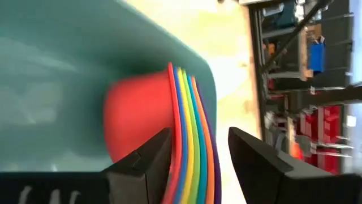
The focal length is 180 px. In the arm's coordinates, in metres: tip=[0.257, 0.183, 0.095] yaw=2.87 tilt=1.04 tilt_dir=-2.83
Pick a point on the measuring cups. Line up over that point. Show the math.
Measuring cups: pixel (187, 142)
Going straight down, the gripper lands at: (197, 134)
Gap right in the image ≈ -0.007 m
Gap up in the image ≈ -0.004 m
Image right, in the arm's axes = (cos(yaw), sin(yaw)) = (cos(2.87), sin(2.87)) = (-0.963, 0.268)
Image up, in the arm's axes = (-sin(yaw), cos(yaw)) = (-0.268, -0.963)
Move = gap right * image right + gap up * image up = -0.007 * (-0.963, 0.268) + (-0.004) * (-0.268, -0.963) = (0.008, 0.002) m
Goal = tip + move = (0.257, 0.183) + (0.008, 0.002) = (0.265, 0.185) m
Distance to move = sqrt(0.008^2 + 0.002^2) = 0.008 m
Lined up to begin with (within 0.02 m)? 0.008 < 0.02, so yes
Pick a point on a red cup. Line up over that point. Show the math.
Red cup: pixel (136, 119)
Going straight down, the gripper lands at: (197, 134)
Gap right in the image ≈ -0.010 m
Gap up in the image ≈ 0.010 m
Image right, in the arm's axes = (cos(yaw), sin(yaw)) = (cos(2.87), sin(2.87)) = (-0.963, 0.268)
Image up, in the arm's axes = (-sin(yaw), cos(yaw)) = (-0.268, -0.963)
Move = gap right * image right + gap up * image up = -0.010 * (-0.963, 0.268) + 0.010 * (-0.268, -0.963) = (0.007, -0.012) m
Goal = tip + move = (0.257, 0.183) + (0.007, -0.012) = (0.264, 0.171) m
Distance to move = sqrt(0.007^2 + (-0.012)^2) = 0.014 m
Lined up to begin with (within 0.02 m)? 0.014 < 0.02, so yes
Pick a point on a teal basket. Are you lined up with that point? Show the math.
Teal basket: pixel (68, 62)
Going straight down, the gripper lands at: (197, 134)
Gap right in the image ≈ -0.034 m
Gap up in the image ≈ 0.055 m
Image right, in the arm's axes = (cos(yaw), sin(yaw)) = (cos(2.87), sin(2.87)) = (-0.963, 0.268)
Image up, in the arm's axes = (-sin(yaw), cos(yaw)) = (-0.268, -0.963)
Move = gap right * image right + gap up * image up = -0.034 * (-0.963, 0.268) + 0.055 * (-0.268, -0.963) = (0.018, -0.062) m
Goal = tip + move = (0.257, 0.183) + (0.018, -0.062) = (0.275, 0.121) m
Distance to move = sqrt(0.018^2 + (-0.062)^2) = 0.065 m
Lined up (within 0.02 m)? 0.065 >= 0.02, so no
